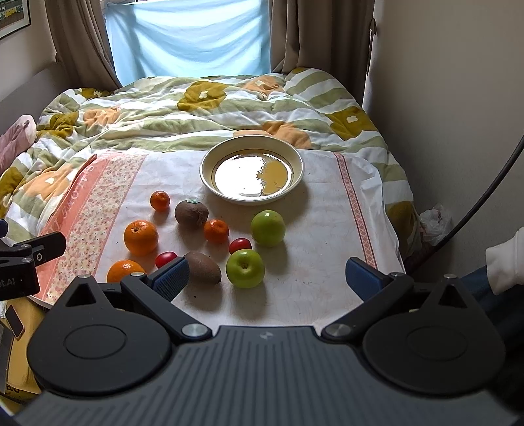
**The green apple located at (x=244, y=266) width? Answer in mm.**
51 mm

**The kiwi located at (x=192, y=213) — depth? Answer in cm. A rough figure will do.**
38 cm

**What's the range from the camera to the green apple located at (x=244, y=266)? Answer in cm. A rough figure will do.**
32 cm

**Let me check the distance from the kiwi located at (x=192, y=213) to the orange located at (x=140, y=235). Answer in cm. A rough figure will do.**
9 cm

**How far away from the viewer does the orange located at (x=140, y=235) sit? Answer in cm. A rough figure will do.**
34 cm

